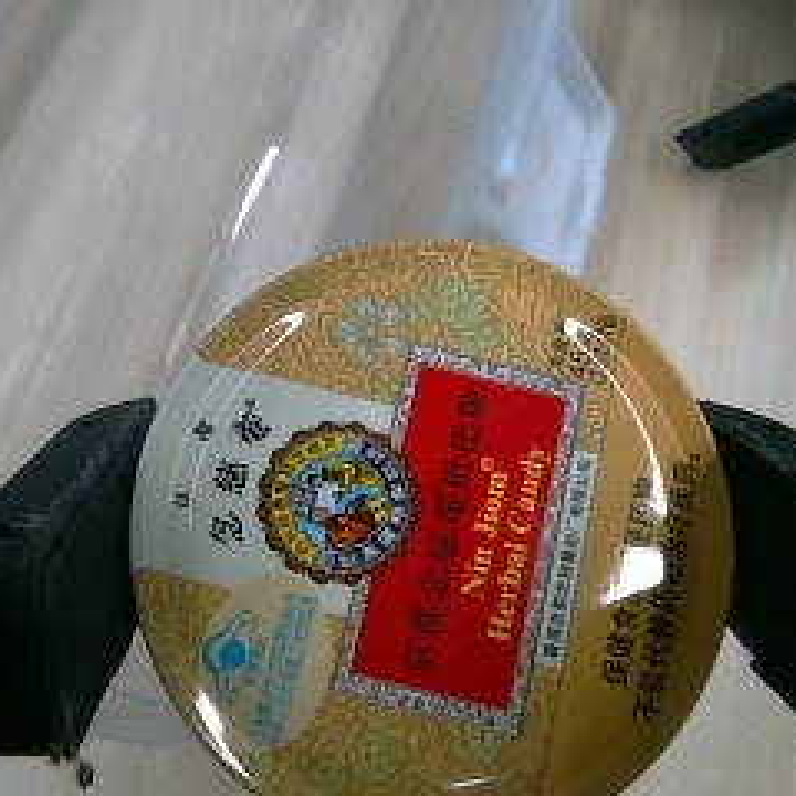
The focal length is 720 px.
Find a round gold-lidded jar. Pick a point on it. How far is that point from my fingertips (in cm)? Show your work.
Where the fingertips would meet: at (416, 446), depth ≈ 11.4 cm
Round gold-lidded jar: at (429, 522), depth ≈ 8.0 cm
Forward = object depth - fingertip depth = 8.0 - 11.4 = -3.4 cm
Right of the fingertips ≈ -0.1 cm
Down from the fingertips ≈ 0.6 cm
Distance = √(forward² + right² + down²) = √((-3.4)² + (-0.1)² + 0.6²) = 3.5 cm
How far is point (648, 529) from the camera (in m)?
0.08
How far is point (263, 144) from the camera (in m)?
0.28
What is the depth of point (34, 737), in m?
0.07
